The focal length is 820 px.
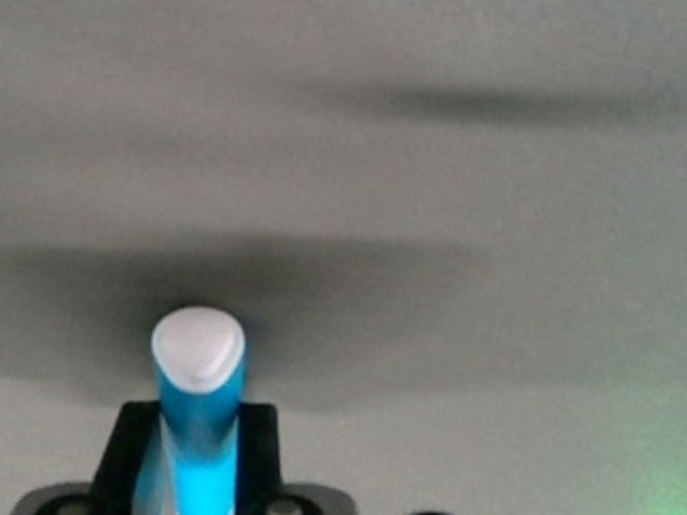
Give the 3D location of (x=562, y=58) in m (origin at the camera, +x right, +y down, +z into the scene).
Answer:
(0.024, -0.022, 0.093)

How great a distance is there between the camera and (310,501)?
0.128 m

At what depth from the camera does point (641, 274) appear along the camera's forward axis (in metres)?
0.134

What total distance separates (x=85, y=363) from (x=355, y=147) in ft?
0.258

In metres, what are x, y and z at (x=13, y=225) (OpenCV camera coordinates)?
(-0.048, -0.004, 0.114)

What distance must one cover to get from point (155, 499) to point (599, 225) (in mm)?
95

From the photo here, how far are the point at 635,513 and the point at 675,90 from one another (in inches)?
7.10

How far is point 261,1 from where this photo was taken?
83mm

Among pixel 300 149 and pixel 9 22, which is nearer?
pixel 9 22

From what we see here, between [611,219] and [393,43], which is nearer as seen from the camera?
[393,43]

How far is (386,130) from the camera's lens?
0.102 meters

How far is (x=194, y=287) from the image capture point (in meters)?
0.132

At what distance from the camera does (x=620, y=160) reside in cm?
10.9

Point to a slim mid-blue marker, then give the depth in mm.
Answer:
[194, 437], 147 mm

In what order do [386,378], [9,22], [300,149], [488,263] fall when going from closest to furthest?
[9,22]
[300,149]
[488,263]
[386,378]

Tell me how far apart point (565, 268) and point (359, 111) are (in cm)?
5.0

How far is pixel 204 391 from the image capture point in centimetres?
13.2

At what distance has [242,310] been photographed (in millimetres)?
139
